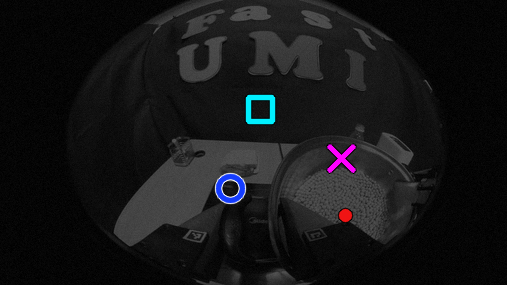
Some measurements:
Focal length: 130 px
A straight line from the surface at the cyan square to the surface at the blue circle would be 440 mm long.
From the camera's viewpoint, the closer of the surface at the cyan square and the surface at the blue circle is the surface at the blue circle.
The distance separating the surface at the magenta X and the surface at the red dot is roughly 115 mm.
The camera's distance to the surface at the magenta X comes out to 187 mm.
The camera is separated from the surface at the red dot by 115 mm.
